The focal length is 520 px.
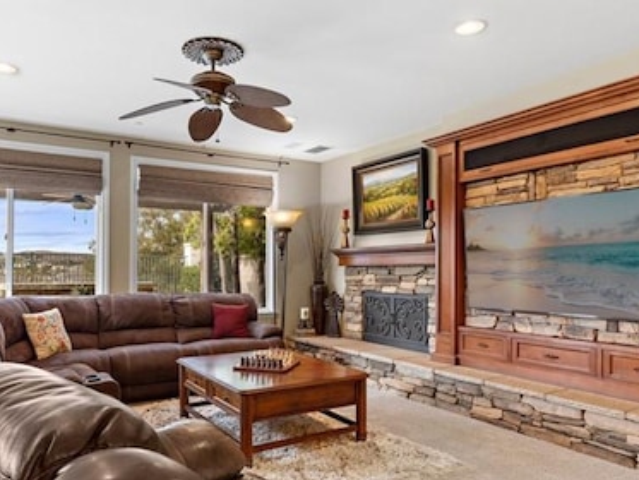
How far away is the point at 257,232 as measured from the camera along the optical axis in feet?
21.7

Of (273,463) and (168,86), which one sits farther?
(168,86)

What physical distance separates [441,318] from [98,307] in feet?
10.7

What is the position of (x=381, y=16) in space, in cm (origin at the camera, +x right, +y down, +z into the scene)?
(34, -127, 310)

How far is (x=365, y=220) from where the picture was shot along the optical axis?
242 inches

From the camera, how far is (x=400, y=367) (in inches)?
186

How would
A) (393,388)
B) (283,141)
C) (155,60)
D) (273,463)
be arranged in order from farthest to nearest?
(283,141) → (393,388) → (155,60) → (273,463)

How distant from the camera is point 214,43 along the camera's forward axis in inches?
121

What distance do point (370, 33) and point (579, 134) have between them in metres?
1.77

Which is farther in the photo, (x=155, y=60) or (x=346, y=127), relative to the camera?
(x=346, y=127)

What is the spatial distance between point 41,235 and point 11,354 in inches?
62.7

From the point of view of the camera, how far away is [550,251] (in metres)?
4.02

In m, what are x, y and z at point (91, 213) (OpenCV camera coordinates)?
(-2.43, -0.28, 5.36)

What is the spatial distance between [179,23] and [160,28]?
143 millimetres

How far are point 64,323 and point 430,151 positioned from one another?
395cm

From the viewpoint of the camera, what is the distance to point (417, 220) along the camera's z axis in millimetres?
5459

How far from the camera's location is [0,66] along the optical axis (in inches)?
143

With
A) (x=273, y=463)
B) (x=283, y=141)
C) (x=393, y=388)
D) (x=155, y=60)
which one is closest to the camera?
(x=273, y=463)

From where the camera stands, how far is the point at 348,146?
6.19 metres

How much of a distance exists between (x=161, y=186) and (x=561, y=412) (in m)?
4.40

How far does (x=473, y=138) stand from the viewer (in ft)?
15.3

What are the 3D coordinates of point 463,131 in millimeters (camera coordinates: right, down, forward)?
(1235, -930, 4690)

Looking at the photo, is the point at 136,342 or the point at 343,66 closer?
the point at 343,66
